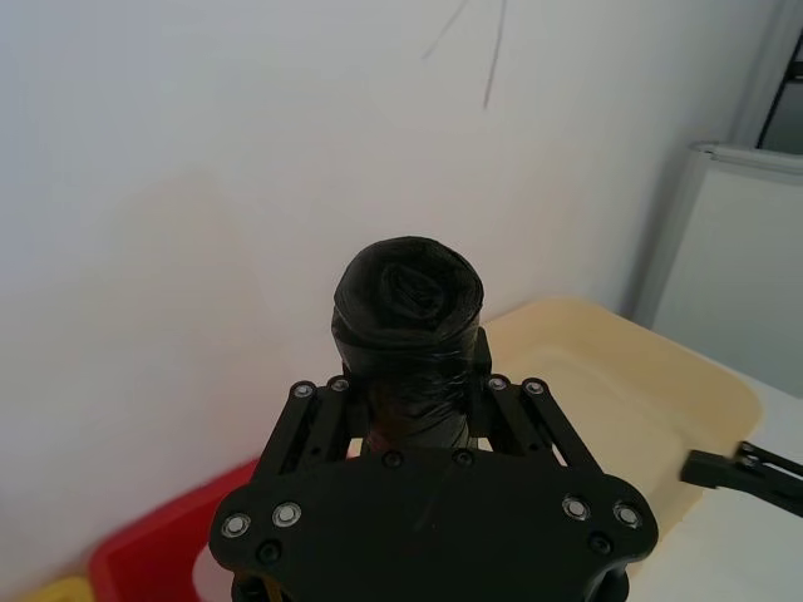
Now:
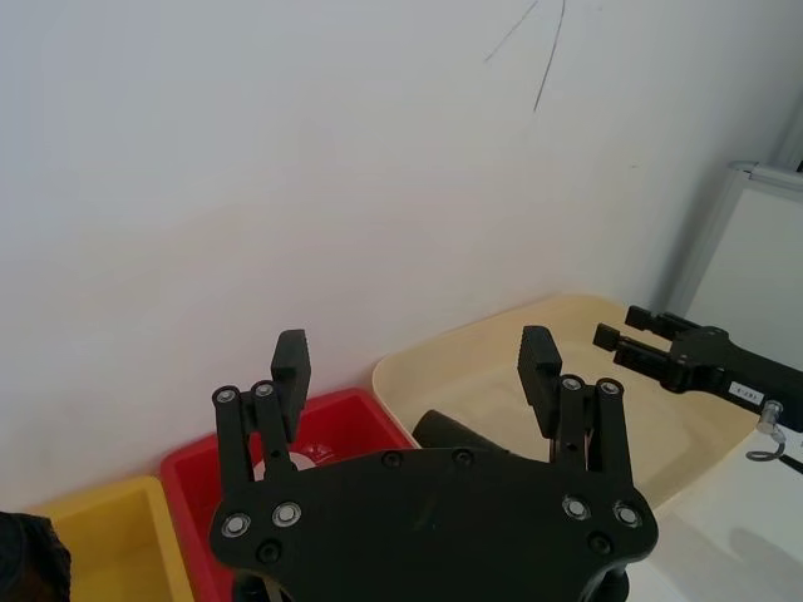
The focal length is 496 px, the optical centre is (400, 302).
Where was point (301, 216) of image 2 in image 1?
[227, 253]
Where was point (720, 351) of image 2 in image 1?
moved
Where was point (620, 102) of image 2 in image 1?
[575, 91]
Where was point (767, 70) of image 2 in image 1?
[718, 48]
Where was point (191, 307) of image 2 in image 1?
[102, 376]
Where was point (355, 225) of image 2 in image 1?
[294, 255]
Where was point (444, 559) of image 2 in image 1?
on the gripper
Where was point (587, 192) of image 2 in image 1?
[550, 190]
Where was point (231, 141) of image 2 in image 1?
[123, 176]
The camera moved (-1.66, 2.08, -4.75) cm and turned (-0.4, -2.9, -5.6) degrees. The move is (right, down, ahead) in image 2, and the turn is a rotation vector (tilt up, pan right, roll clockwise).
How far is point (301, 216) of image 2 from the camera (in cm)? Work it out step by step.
In image 1: (227, 253)
Lens distortion: small
Without the rotation = (227, 253) rotated by (0.4, 2.9, 5.6) degrees = (260, 235)
Shift in x = 260 - 301 = -41 px
Pixels from centre = 260 - 400 = -140 px
Depth = (focal length * move right - pixels from centre * move ahead) / shift = (496 * (-1.66) - (-140) * (-4.75)) / (-41) = (-823.36 - 665) / (-41) = -1488.36 / (-41) = 36.3 cm
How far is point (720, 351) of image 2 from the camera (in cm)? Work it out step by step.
In image 1: it moved, so can't triangulate
Depth by eye: about 35.0 cm
